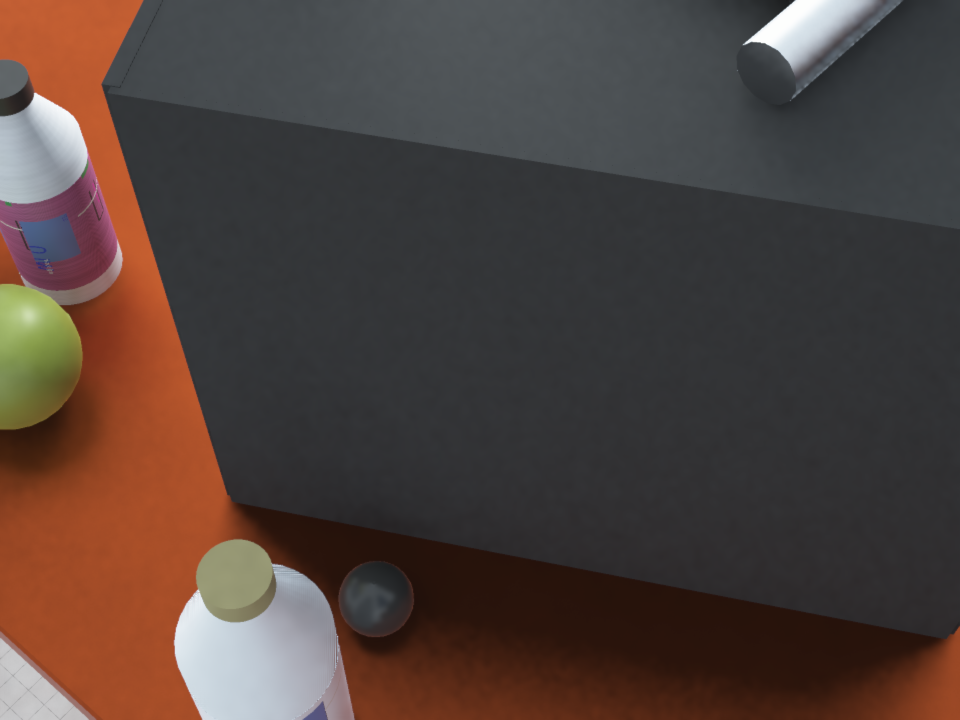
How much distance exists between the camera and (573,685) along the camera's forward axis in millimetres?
737

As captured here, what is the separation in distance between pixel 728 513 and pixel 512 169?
0.253 meters

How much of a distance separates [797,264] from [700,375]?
0.288ft

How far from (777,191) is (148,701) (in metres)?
0.434

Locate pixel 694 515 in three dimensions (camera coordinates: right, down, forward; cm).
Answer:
(10.7, 7.8, 69.9)

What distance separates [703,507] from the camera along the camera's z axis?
691mm

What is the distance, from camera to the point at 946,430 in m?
0.594

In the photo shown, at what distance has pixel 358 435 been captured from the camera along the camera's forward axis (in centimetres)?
70.4

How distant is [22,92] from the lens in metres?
0.754

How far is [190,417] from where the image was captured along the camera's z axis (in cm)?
82.9

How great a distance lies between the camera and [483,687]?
0.736 m

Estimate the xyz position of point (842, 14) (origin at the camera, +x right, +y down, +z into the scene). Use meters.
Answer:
(0.134, -0.128, 0.518)

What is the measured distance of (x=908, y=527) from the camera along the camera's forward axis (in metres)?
0.665

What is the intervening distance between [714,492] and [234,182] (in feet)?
0.910

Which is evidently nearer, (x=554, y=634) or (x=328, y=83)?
(x=328, y=83)

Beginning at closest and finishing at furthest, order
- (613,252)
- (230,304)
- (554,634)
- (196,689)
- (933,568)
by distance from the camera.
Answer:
(613,252) < (196,689) < (230,304) < (933,568) < (554,634)

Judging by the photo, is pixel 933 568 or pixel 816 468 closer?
pixel 816 468

